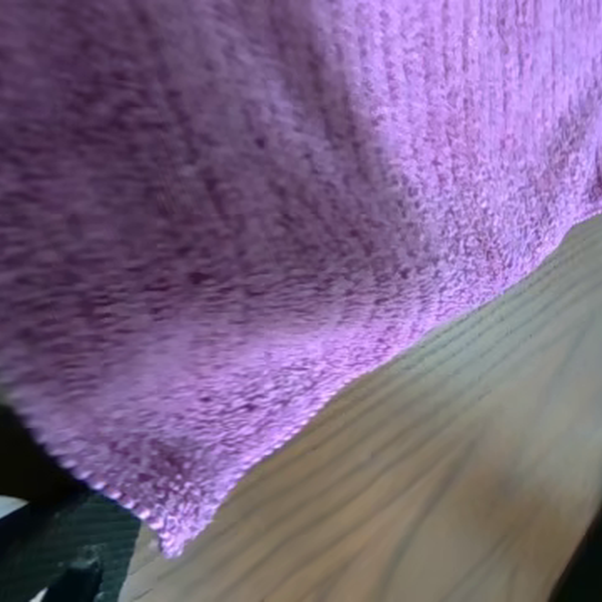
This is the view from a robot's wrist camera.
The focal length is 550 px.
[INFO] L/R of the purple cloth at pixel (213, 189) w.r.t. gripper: Left.
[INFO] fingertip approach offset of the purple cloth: 0.016 m.
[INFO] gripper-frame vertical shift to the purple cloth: 0.050 m up.
